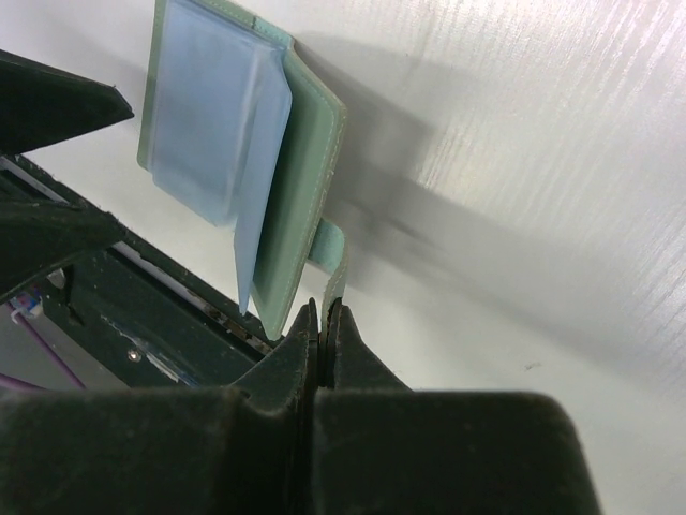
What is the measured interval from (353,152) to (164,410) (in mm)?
162

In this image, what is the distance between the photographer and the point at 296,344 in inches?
4.11

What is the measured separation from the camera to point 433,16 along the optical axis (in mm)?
149

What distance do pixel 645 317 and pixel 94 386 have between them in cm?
44.7

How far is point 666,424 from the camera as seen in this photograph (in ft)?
0.52

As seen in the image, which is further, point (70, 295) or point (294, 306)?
point (70, 295)

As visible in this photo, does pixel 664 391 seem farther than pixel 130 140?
No

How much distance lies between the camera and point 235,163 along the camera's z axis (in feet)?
0.66

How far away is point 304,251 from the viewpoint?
0.15m

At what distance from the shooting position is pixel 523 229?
6.26 inches

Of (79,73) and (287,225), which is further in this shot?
(79,73)

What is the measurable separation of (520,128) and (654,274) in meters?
0.07

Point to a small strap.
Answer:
(336, 263)

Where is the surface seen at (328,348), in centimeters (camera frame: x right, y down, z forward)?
(-0.4, 2.1, 10.2)

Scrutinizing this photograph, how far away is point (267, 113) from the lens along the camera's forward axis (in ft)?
0.53

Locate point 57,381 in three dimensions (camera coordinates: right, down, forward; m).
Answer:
(-0.307, 0.129, 0.443)

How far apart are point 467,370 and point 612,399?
57mm

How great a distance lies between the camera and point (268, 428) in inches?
1.72
